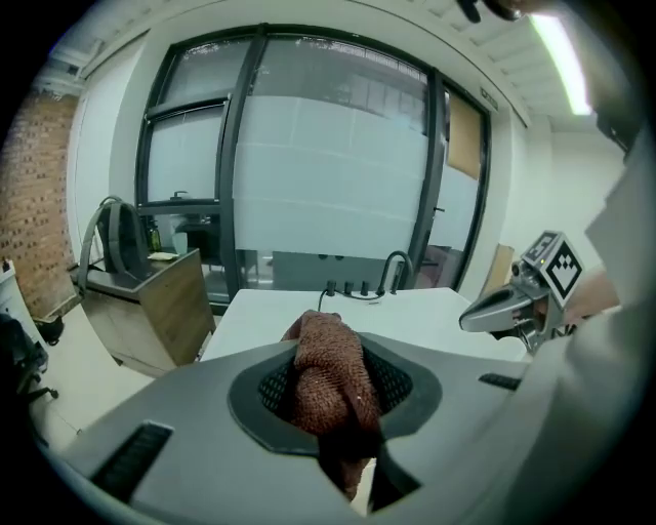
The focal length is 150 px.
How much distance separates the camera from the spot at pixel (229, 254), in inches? 41.1 in
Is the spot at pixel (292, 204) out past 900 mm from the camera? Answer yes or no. yes
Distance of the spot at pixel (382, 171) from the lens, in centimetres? 111.7 cm
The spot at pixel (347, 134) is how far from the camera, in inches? 37.8 in
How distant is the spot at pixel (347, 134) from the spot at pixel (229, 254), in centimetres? 127.1 cm
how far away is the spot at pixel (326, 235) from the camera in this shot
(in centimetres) 121.9 cm
